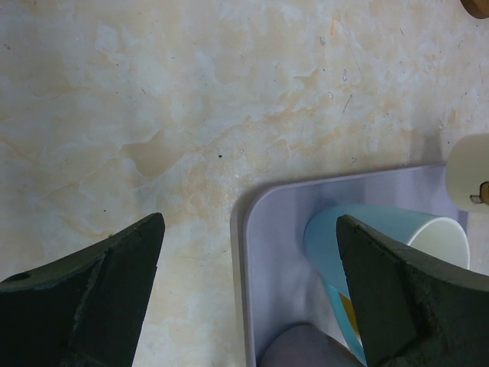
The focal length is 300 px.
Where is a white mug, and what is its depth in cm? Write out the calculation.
Pixel: (467, 166)
Edges: (467, 135), (467, 211)
Apparent span = 211 - 135 = 76 px
Physical span ≈ 7.5 cm
Depth = focal length · physical span / apparent span = 300 · 7.5 / 76 = 29.6 cm
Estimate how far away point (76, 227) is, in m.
0.19
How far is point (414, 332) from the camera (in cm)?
7.8
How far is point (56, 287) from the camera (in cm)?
6.9
